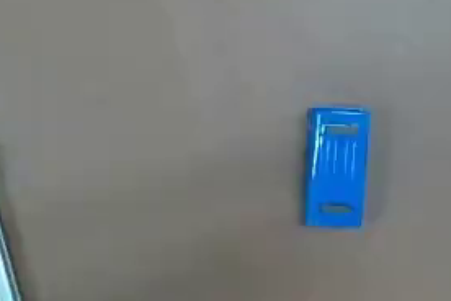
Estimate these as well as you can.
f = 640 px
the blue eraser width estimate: 5 cm
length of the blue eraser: 11 cm
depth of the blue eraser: 57 cm
